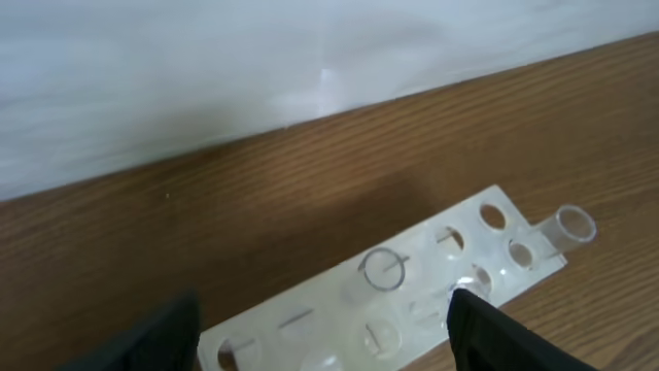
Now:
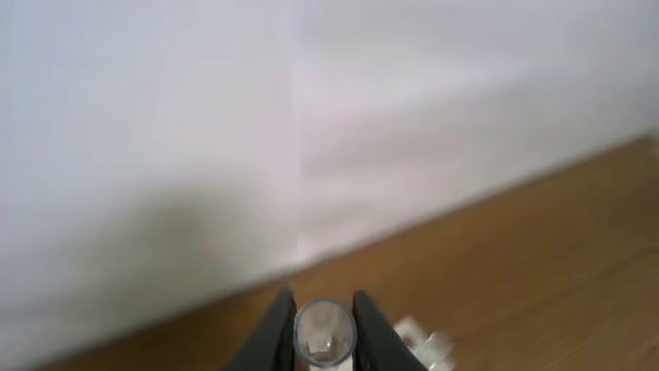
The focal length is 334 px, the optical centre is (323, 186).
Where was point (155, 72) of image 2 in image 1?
out of view
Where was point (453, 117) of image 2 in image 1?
out of view
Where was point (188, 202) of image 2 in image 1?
out of view
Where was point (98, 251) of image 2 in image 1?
out of view
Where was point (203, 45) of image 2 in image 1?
out of view
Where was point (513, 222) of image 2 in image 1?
[619, 84]
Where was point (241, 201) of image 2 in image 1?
out of view
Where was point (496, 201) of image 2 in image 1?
[598, 55]
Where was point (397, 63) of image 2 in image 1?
out of view
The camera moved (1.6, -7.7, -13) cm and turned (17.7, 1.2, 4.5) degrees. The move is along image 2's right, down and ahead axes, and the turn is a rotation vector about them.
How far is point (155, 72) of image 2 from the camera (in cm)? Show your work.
Match in image 1: out of view, so can't triangulate
Depth ≈ 22.4 cm
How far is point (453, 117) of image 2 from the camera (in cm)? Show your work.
Match in image 1: out of view, so can't triangulate
Depth ≈ 39.1 cm
